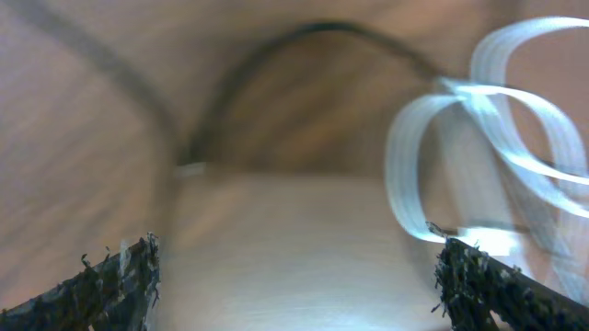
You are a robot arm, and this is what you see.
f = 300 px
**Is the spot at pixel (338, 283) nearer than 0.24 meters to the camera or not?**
Yes

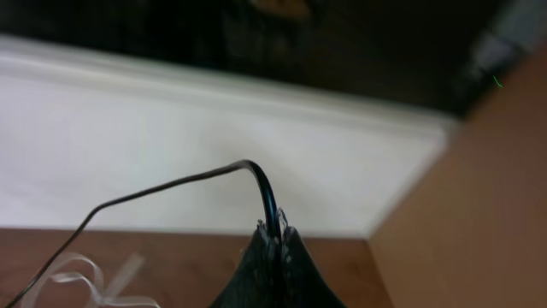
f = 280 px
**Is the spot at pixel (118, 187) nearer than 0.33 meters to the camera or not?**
No

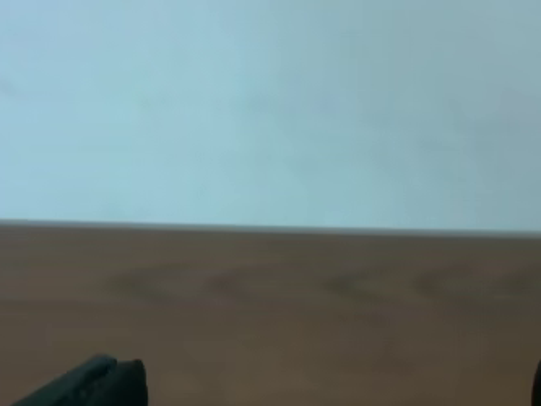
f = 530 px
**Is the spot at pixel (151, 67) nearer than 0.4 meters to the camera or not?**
No

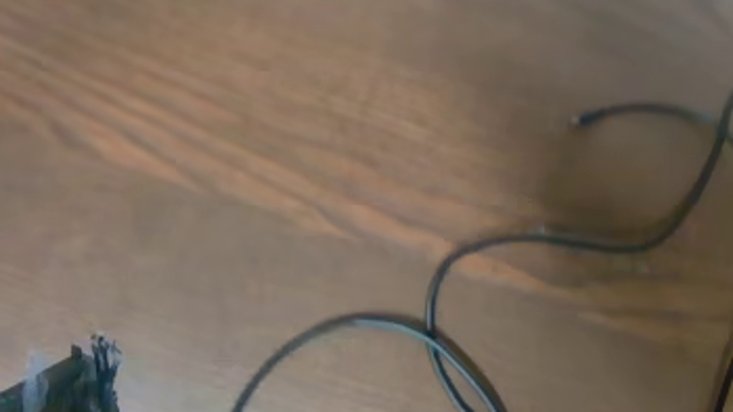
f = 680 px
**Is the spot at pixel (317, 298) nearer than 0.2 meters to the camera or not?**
No

